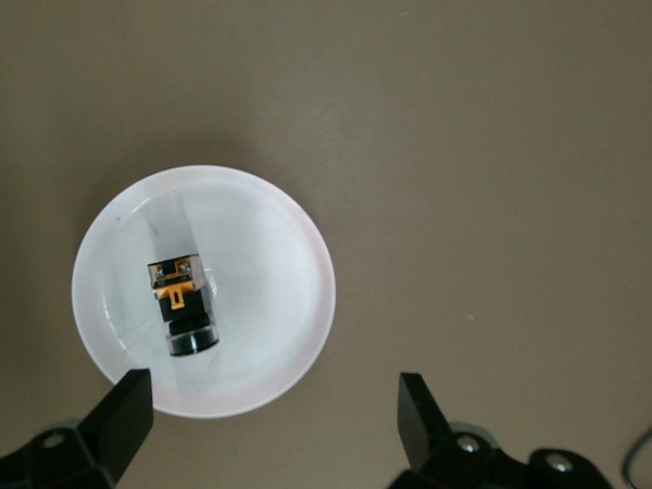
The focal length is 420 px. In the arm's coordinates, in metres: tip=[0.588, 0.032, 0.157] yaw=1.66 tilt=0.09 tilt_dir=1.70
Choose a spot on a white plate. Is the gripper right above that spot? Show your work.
White plate: pixel (262, 249)
Spot straight below the gripper: (272, 287)
Offset right in the picture ≈ -0.006 m
Offset up in the picture ≈ 0.029 m
Picture right, in the arm's axes = (cos(yaw), sin(yaw)) = (cos(1.66), sin(1.66)) = (-0.089, 0.996)
Picture up, in the arm's axes = (-sin(yaw), cos(yaw)) = (-0.996, -0.089)
Move = offset right · picture right + offset up · picture up = -0.006 · (-0.089, 0.996) + 0.029 · (-0.996, -0.089) = (-0.028, -0.009) m
Target = tip + move = (0.588, 0.032) + (-0.028, -0.009) = (0.560, 0.023) m
Length of the move = √((-0.028)² + (-0.009)²) = 0.029 m
Lined up (within 0.02 m)? 0.029 ≥ 0.02, so no
